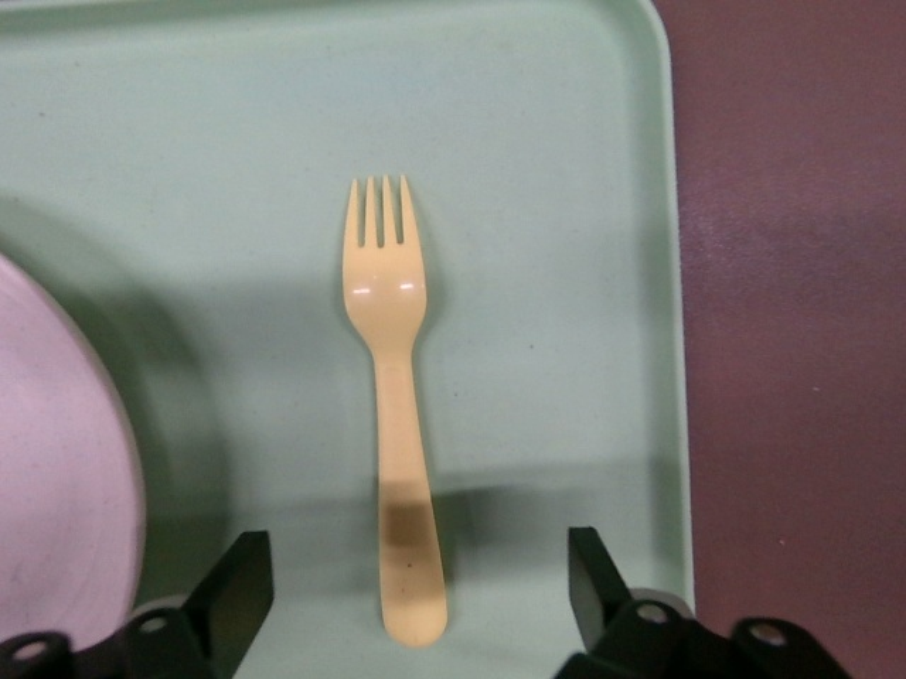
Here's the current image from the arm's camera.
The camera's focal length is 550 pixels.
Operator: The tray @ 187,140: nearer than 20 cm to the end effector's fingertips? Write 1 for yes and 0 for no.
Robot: 1
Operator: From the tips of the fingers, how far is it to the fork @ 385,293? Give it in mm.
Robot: about 75 mm
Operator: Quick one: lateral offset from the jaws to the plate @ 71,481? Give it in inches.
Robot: left by 4.5 in
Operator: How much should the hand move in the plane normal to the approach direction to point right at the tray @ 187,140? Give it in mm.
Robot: left by 72 mm; up by 121 mm
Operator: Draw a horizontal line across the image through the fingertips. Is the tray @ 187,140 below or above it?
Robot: above
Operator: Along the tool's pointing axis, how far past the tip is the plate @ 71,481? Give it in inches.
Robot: about 0.6 in
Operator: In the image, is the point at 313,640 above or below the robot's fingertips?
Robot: below
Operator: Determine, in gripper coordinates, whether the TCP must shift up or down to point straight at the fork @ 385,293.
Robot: up
